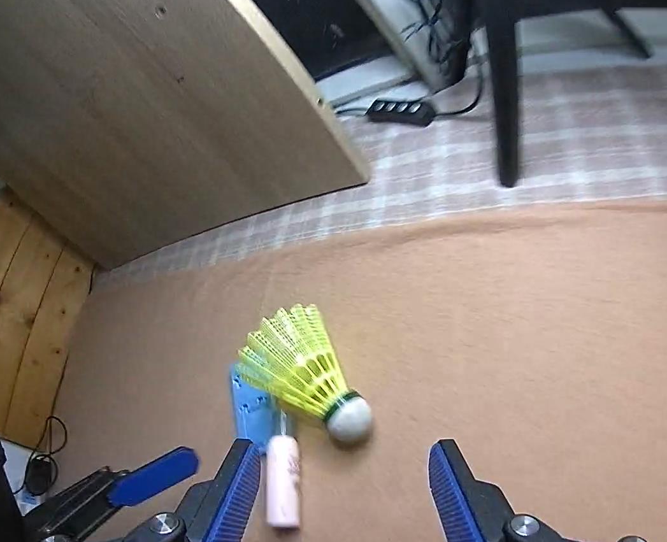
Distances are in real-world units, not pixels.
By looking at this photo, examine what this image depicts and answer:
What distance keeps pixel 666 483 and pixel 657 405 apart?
0.036 meters

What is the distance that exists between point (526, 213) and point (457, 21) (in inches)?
6.05

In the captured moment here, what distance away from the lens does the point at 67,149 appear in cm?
38.2

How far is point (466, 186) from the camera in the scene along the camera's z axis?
252 mm

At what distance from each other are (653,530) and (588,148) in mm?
223

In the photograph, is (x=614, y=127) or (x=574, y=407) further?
(x=614, y=127)

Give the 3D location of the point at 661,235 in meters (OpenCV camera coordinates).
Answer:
(0.172, -0.029, 0.156)

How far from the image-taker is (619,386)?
14.0 cm

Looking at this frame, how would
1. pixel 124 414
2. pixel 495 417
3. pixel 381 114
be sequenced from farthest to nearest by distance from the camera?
pixel 124 414
pixel 381 114
pixel 495 417

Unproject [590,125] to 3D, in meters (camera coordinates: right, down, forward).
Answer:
(0.172, -0.110, 0.217)

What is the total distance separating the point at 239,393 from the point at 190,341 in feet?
0.363

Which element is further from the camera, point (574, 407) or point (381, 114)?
point (381, 114)

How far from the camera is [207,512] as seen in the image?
7.4cm

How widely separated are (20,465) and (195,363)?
555mm

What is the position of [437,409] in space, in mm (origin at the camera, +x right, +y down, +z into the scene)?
(54, 70, 189)

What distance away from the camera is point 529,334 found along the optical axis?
17.9cm

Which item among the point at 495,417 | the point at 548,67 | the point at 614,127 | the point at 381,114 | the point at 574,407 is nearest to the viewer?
the point at 574,407

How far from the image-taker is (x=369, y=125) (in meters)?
0.354

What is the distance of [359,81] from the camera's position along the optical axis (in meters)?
0.378

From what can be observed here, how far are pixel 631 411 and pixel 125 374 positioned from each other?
1.608ft

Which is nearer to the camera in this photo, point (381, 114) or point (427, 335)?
point (427, 335)

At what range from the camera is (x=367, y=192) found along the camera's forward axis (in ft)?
1.012

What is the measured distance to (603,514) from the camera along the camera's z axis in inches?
4.54
